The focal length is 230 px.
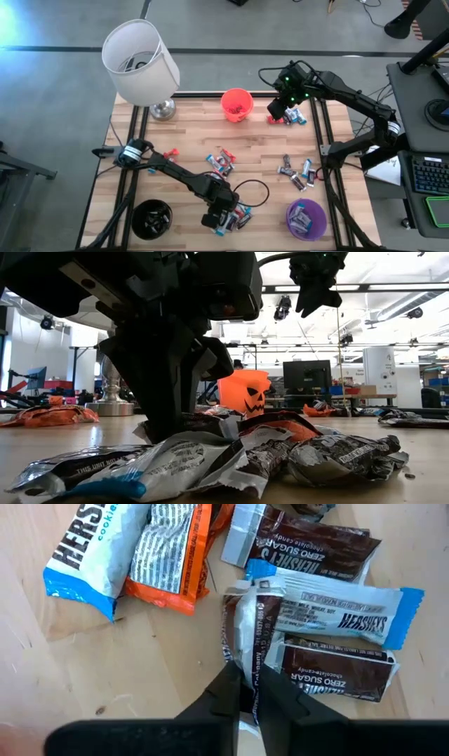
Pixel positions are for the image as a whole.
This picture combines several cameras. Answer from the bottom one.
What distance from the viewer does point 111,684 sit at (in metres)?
0.103

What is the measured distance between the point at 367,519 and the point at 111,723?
5.89 inches

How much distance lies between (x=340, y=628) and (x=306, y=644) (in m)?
0.018

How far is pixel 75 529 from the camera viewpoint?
0.086m

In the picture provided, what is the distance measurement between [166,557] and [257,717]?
0.071 meters

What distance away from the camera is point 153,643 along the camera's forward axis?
0.106 metres

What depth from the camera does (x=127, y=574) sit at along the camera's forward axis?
89 mm

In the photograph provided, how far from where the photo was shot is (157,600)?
95mm

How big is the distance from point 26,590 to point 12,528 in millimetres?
25

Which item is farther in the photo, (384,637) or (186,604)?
(384,637)

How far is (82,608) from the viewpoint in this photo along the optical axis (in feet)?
0.323

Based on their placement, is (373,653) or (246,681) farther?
(373,653)

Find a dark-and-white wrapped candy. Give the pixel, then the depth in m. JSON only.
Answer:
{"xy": [254, 630], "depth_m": 0.087}

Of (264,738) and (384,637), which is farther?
(384,637)

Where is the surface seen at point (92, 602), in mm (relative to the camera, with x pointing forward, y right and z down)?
(92, -55, -12)

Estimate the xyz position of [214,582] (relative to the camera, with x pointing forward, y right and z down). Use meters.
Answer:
(0.109, -0.006, -0.024)

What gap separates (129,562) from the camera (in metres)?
0.088

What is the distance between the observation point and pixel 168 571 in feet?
0.282
